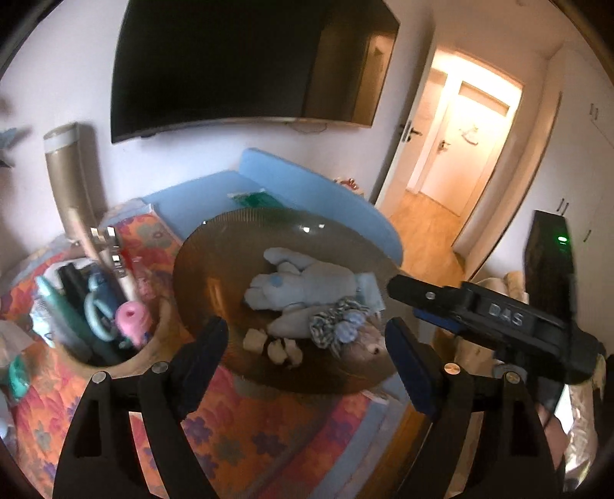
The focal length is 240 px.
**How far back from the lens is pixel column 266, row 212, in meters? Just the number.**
0.327

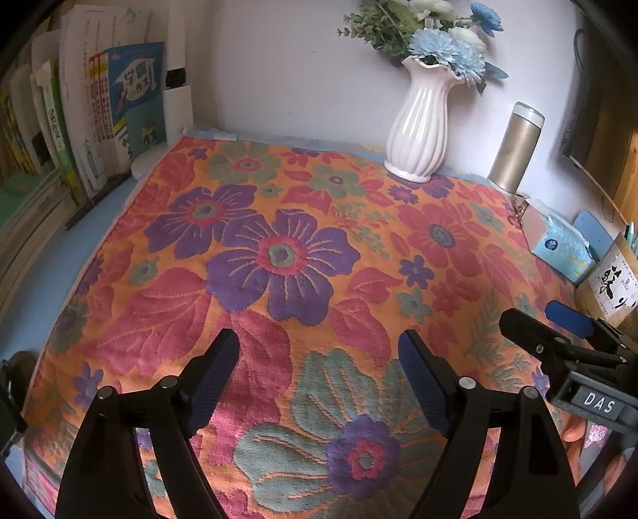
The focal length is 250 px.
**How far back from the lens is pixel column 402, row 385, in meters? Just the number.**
0.122

